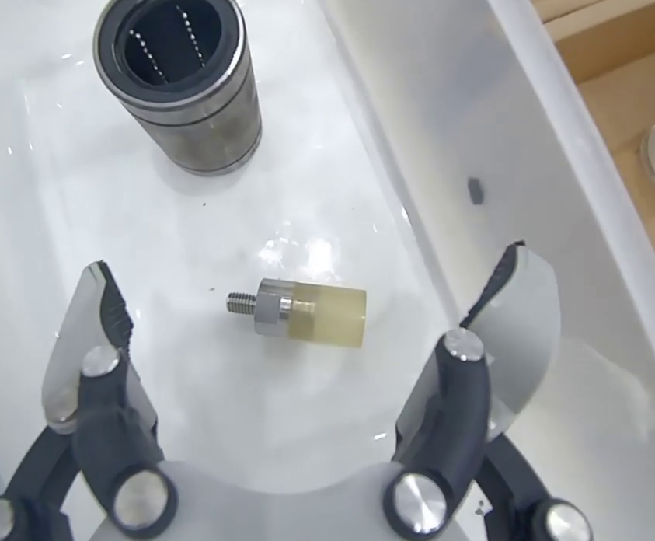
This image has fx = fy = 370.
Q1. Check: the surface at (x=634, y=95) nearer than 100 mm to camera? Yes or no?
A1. No

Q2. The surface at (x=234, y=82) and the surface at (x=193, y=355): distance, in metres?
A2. 0.12 m

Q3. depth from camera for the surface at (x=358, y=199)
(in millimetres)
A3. 183 mm

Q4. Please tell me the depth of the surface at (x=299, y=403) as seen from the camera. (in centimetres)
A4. 18 cm

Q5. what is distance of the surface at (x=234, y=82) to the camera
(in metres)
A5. 0.12 m

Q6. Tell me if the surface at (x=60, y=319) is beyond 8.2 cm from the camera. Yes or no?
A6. Yes

